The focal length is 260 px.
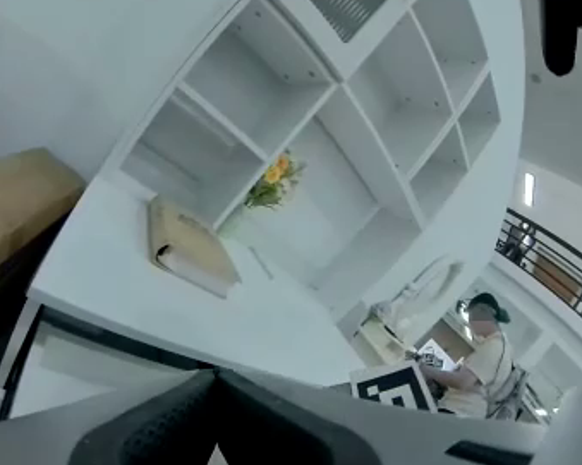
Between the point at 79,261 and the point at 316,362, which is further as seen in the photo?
the point at 316,362

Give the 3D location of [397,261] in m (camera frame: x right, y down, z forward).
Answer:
(0.457, 0.119, 1.124)

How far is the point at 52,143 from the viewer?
1.682 feet

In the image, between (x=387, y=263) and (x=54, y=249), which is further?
(x=387, y=263)

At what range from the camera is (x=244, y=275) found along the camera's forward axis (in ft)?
2.220

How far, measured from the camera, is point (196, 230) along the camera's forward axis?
0.505 m

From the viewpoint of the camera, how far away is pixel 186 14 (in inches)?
22.12

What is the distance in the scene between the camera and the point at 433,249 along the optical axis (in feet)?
5.843

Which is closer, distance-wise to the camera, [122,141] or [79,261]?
[79,261]

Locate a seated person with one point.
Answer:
(485, 342)

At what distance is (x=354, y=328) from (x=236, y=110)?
1510 mm

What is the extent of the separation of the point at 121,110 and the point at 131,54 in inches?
6.39

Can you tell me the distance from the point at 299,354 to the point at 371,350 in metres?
1.283

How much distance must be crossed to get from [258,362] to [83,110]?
2.524 ft

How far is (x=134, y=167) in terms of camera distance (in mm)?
662

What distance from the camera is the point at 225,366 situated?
322 mm

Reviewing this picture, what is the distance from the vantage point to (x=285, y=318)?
655mm

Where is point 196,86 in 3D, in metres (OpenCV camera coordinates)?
(-0.248, -0.426, 0.656)
